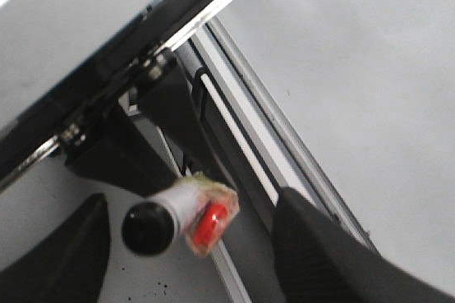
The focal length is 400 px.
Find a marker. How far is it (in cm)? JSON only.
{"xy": [168, 216], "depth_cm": 12.1}
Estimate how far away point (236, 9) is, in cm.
42.2
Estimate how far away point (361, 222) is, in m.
0.32
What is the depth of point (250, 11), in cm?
39.6
